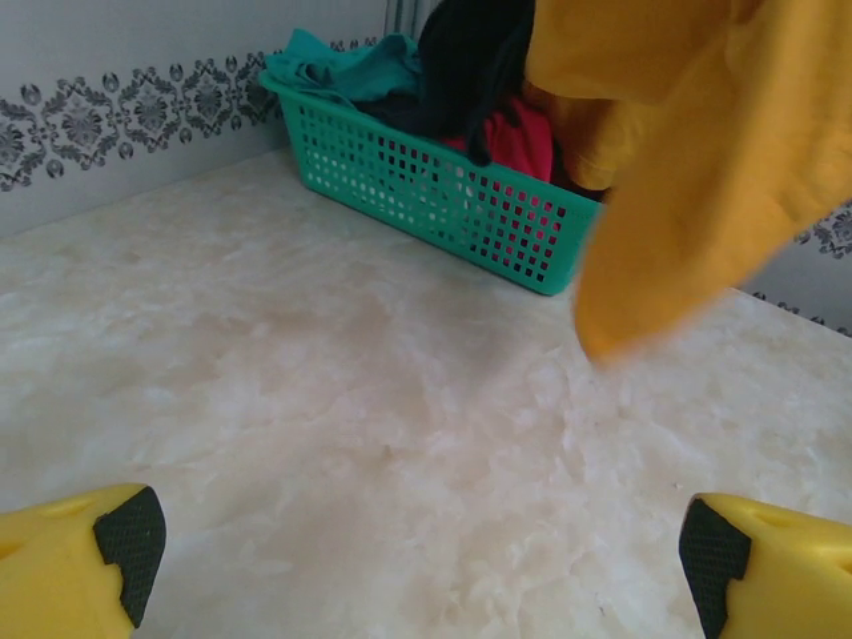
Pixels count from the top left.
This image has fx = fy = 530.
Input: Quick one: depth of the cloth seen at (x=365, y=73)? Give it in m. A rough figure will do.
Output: 0.42 m
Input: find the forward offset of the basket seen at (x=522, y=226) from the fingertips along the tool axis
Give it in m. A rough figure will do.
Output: 0.33 m
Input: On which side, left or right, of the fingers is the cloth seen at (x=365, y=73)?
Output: Left
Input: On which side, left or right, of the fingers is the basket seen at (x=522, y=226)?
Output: Right
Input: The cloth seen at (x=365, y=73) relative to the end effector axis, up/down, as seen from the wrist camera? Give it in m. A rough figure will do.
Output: Up 0.07 m
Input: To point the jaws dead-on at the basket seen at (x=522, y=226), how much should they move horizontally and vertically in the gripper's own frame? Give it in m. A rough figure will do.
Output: Right 0.08 m and down 0.04 m
